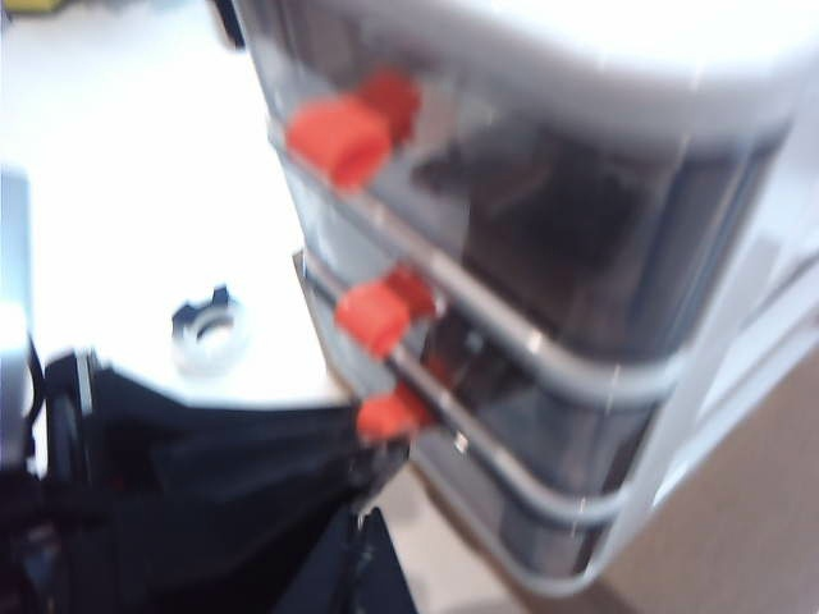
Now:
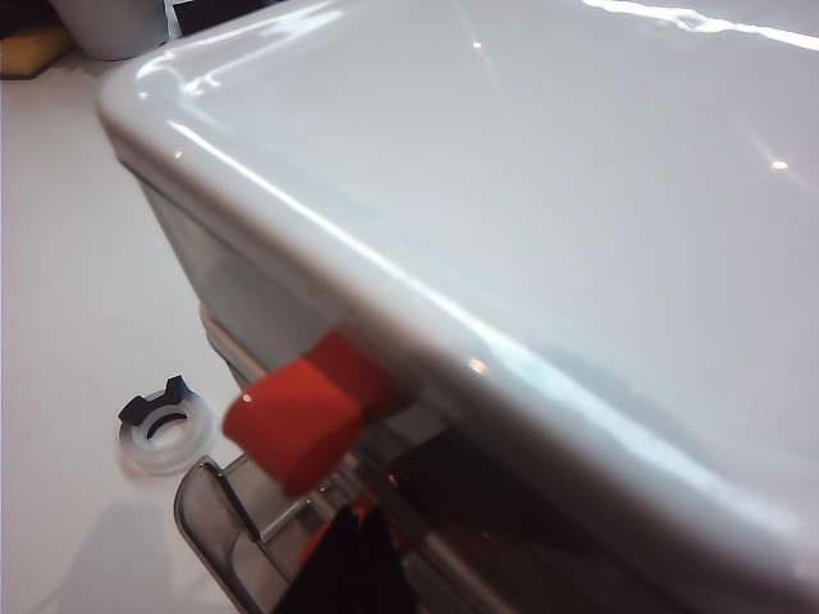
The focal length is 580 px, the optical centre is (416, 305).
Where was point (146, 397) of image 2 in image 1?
[194, 306]
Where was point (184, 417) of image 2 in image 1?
[231, 323]
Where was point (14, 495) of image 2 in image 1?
hidden
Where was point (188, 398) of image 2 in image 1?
[234, 307]
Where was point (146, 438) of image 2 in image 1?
[196, 338]
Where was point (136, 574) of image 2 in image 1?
hidden
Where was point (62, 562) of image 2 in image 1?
hidden
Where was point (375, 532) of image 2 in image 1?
on the gripper
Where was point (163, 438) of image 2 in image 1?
[211, 340]
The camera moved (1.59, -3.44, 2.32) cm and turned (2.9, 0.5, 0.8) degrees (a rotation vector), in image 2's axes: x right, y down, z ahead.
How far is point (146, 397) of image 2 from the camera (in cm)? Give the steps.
In image 1: (194, 306)
Lens distortion: small
With the camera's turn undone = (194, 306) rotated by (-2.9, -0.5, -0.8) degrees = (188, 339)
Parallax in y = 339 - 397 = -58 px
Pixels from centre = 339 - 305 = 34 px
Depth = (focal length * move down - pixels from centre * move ahead) / parallax = (580 * (-3.44) - 34 * 2.32) / (-58) = (-1995.2 - 78.88) / (-58) = -2074.08 / (-58) = 35.8 cm
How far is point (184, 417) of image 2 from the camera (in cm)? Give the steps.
In image 1: (231, 323)
Lens distortion: small
With the camera's turn undone = (231, 323) rotated by (-2.9, -0.5, -0.8) degrees = (225, 355)
Parallax in y = 355 - 417 = -62 px
Pixels from centre = 355 - 305 = 50 px
Depth = (focal length * move down - pixels from centre * move ahead) / parallax = (580 * (-3.44) - 50 * 2.32) / (-62) = (-1995.2 - 116) / (-62) = -2111.2 / (-62) = 34.1 cm
